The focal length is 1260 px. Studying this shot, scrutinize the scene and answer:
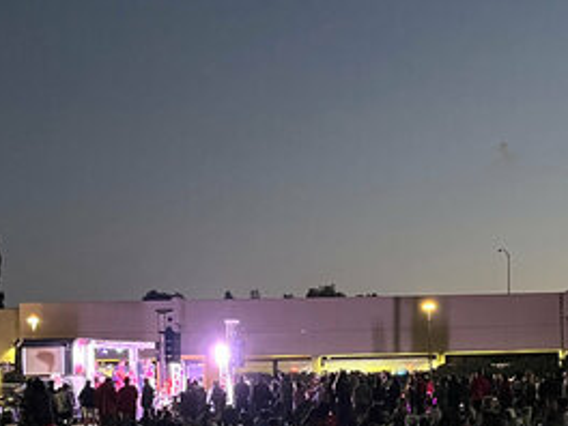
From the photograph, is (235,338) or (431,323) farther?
(431,323)

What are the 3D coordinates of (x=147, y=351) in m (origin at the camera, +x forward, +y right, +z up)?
(34.96, -3.74, -3.82)

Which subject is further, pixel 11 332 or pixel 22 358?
pixel 11 332

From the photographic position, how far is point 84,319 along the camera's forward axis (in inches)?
2581

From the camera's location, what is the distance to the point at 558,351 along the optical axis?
209ft

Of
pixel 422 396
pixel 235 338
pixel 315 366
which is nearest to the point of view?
pixel 422 396

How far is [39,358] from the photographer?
107 feet

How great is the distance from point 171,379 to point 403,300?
31924 mm

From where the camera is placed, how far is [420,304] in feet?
209

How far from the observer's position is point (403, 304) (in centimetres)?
6449

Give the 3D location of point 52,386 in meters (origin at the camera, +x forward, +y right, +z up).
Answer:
(31.06, -5.59, -4.22)

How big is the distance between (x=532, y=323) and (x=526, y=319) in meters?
0.40

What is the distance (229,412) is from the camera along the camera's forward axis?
28923mm

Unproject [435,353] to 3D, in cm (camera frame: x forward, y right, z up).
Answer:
(6394, 776, -722)

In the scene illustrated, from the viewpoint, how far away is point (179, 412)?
30587 millimetres

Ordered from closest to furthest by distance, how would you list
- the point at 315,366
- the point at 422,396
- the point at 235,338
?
the point at 422,396, the point at 235,338, the point at 315,366

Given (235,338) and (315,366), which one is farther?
(315,366)

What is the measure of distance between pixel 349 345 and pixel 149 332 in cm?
1013

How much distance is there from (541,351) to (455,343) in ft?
14.7

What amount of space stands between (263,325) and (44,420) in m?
41.4

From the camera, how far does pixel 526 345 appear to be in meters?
63.7

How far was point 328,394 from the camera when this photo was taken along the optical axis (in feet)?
91.9

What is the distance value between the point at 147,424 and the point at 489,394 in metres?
8.90
